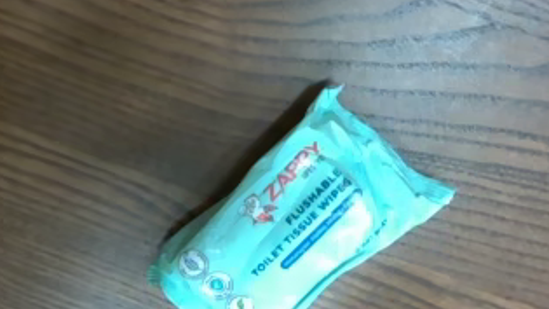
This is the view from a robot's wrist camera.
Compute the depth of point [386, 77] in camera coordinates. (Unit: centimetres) 27 centimetres
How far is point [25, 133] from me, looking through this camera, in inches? 11 inches
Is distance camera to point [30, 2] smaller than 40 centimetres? yes
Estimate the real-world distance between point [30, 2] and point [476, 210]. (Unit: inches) 9 inches
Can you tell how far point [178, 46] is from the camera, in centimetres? 27 centimetres
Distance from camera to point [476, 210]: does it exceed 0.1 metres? yes
